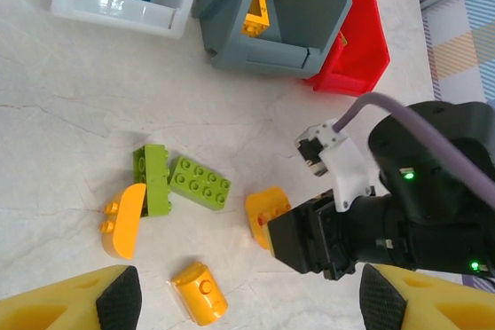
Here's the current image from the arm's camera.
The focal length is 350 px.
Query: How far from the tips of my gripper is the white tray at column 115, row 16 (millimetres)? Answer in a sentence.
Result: The straight-line distance between the gripper tips and the white tray is 297mm.
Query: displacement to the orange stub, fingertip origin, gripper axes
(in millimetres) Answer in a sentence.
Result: To bring the fingertips to the orange stub, the gripper must move 43mm to the left, 179mm down and 157mm forward.
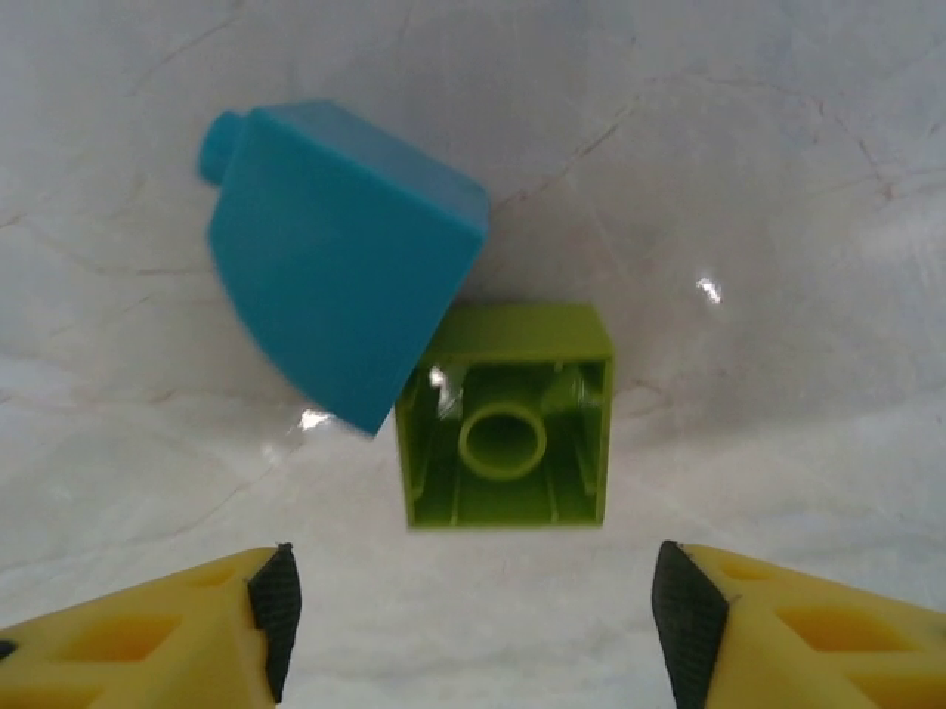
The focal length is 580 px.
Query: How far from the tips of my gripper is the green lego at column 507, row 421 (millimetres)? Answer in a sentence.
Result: The straight-line distance between the gripper tips and the green lego at column 507, row 421 is 25mm.
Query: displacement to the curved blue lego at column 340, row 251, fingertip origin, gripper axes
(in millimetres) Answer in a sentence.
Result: To bring the fingertips to the curved blue lego at column 340, row 251, the gripper must move 16mm to the left, 54mm up and 3mm back.
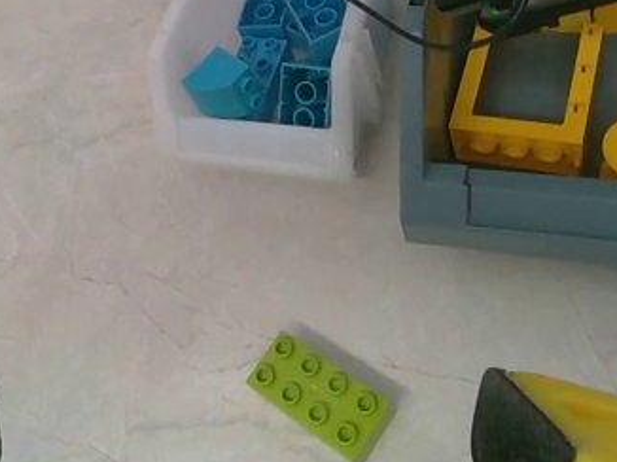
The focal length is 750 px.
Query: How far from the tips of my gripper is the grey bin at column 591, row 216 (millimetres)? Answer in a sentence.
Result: The straight-line distance between the gripper tips and the grey bin at column 591, row 216 is 272mm.
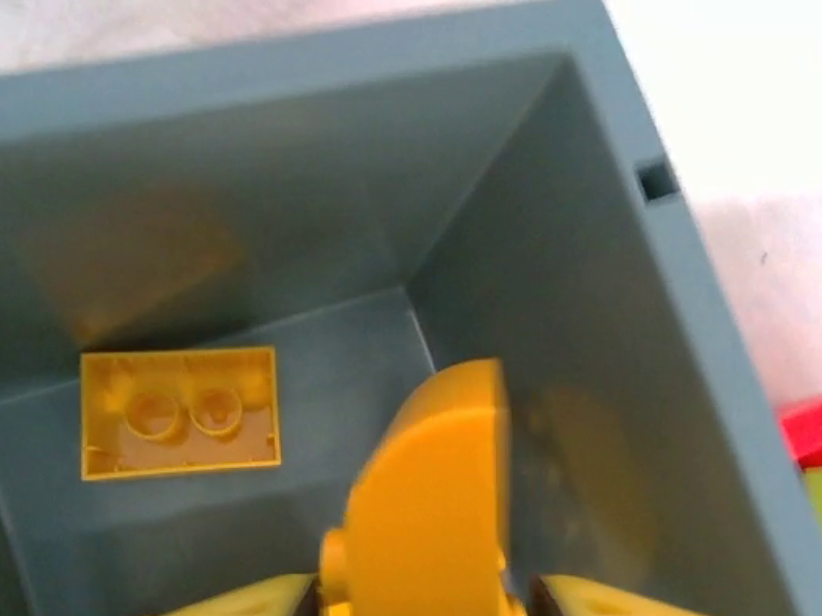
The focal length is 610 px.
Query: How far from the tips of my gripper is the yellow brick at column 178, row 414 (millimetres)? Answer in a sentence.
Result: The straight-line distance between the gripper tips and the yellow brick at column 178, row 414 is 91mm.
